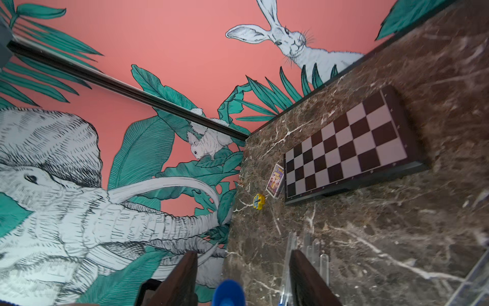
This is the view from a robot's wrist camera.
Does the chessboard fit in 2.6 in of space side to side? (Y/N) N
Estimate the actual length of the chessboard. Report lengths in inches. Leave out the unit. 10.8
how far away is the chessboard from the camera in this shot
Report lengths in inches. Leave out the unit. 11.8
